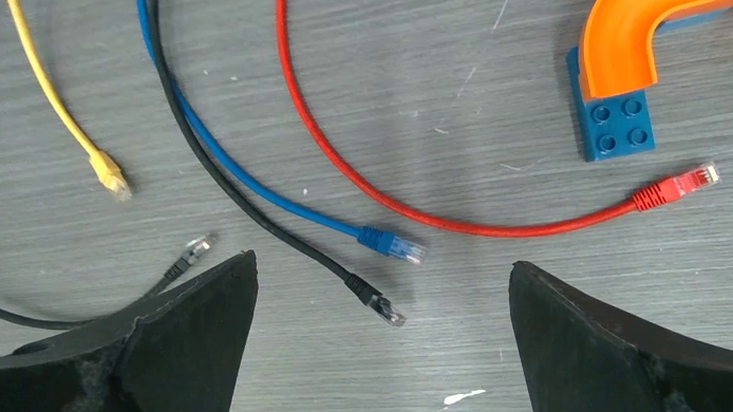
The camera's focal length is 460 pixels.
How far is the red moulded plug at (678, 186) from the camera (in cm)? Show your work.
Real span ≈ 4.7 cm
Edge pixels: (634, 204), (716, 171)
Span in the image = √((716 − 634)² + (204 − 171)²) = 88 px
Depth = focal length × real span / span in the image = 460 × 4.7 / 88 = 24.6 cm
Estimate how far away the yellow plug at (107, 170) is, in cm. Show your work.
Real span ≈ 3.8 cm
Edge pixels: (97, 152), (125, 201)
Span in the image = √((125 − 97)² + (201 − 152)²) = 56 px
Depth = focal length × real span / span in the image = 460 × 3.8 / 56 = 31.2 cm
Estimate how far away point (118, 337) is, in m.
0.082
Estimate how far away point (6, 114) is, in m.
0.342
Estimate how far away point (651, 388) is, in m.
0.068
